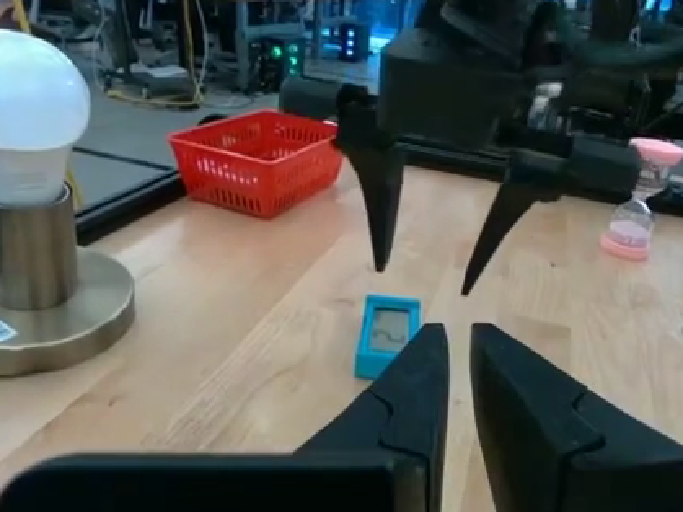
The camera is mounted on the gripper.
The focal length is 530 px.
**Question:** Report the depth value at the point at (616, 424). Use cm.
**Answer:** 6.1 cm

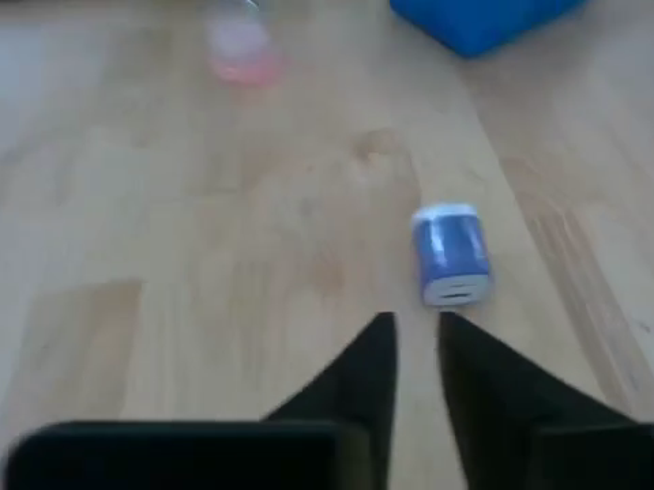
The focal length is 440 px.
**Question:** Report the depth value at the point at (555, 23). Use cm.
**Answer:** 28.9 cm

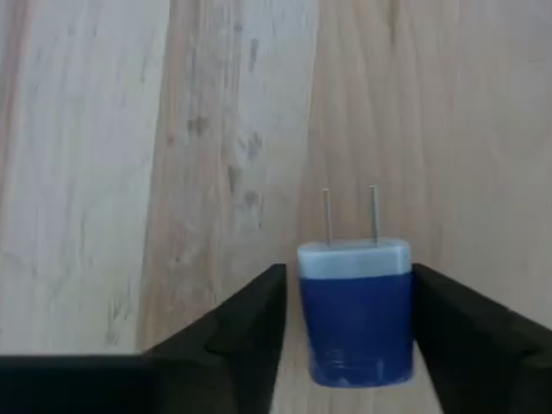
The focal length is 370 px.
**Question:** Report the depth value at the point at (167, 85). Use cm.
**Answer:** 11.8 cm

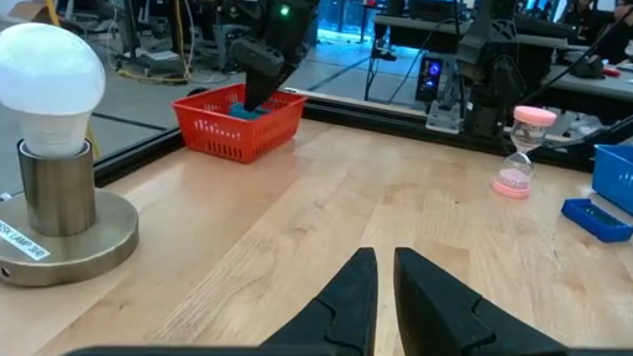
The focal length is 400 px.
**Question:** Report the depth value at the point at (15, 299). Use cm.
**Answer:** 25.6 cm

